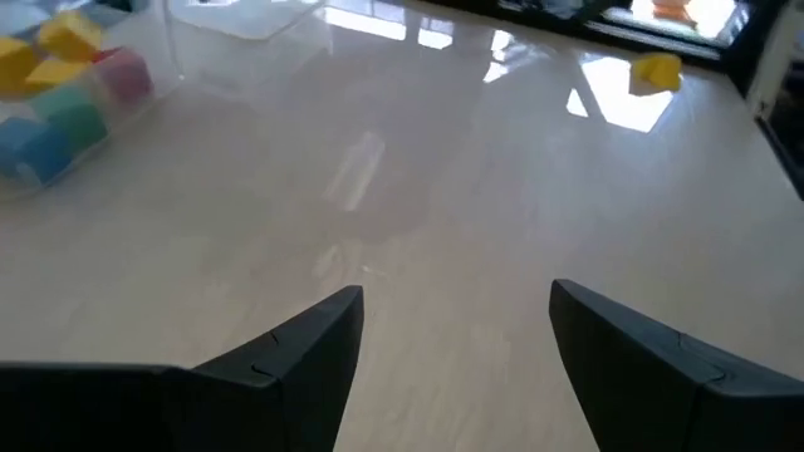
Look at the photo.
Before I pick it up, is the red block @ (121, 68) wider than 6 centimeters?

No

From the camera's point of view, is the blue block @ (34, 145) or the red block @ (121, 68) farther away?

Probably the red block.

